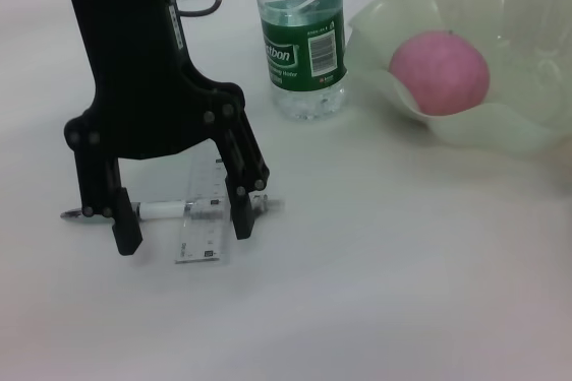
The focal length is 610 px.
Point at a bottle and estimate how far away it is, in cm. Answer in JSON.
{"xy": [301, 13], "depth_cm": 41.5}
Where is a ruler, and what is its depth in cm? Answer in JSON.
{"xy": [206, 221], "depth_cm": 39.5}
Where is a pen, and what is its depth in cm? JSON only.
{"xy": [162, 208], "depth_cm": 40.2}
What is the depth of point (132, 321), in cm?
34.1
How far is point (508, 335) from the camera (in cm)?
30.0
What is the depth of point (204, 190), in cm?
41.9
